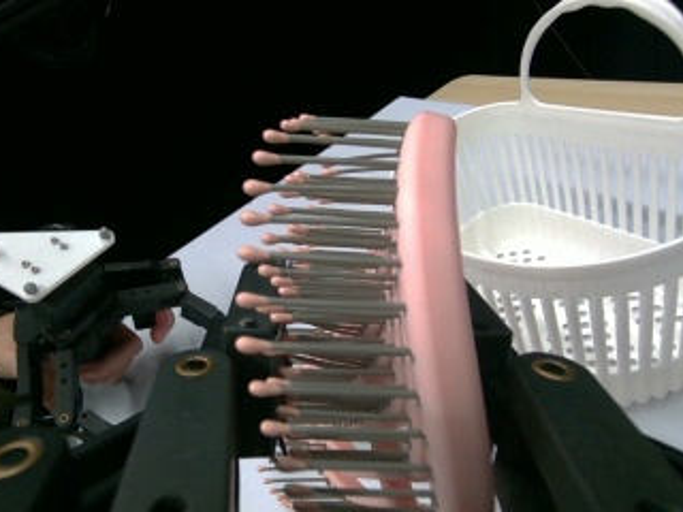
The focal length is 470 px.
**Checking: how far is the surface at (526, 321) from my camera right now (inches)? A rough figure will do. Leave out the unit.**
8

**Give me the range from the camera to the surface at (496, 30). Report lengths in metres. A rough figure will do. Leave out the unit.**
1.29

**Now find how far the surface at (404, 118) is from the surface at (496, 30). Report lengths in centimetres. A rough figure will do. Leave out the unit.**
91

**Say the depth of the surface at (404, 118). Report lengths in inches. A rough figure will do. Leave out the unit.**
22

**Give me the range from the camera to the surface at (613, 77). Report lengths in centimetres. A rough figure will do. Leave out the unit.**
128

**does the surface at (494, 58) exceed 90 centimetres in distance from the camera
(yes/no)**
Yes.

